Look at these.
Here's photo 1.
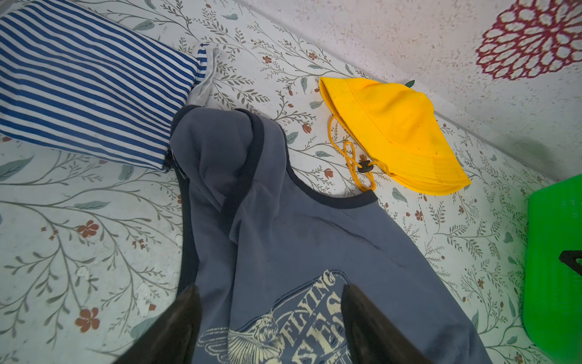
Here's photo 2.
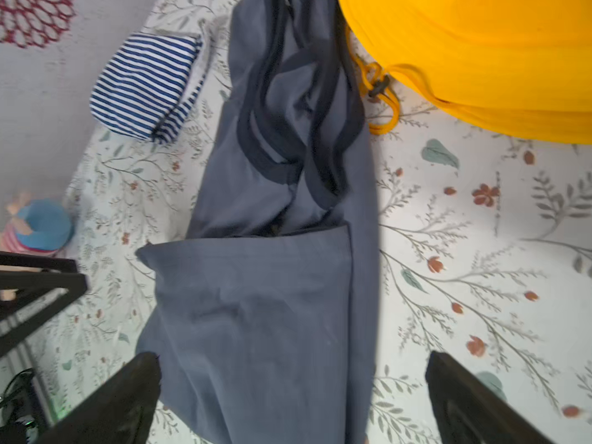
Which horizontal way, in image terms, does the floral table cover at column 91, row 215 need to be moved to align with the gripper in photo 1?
right
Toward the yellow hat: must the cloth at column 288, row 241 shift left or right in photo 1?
right
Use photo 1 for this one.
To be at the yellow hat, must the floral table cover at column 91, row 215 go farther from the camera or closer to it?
farther
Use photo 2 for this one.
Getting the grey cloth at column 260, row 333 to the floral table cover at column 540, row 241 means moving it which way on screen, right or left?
right
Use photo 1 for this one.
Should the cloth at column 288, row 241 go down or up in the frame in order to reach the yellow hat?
up
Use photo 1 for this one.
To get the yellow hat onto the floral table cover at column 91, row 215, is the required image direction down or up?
down
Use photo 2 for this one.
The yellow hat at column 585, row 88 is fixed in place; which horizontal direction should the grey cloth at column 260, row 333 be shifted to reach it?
right
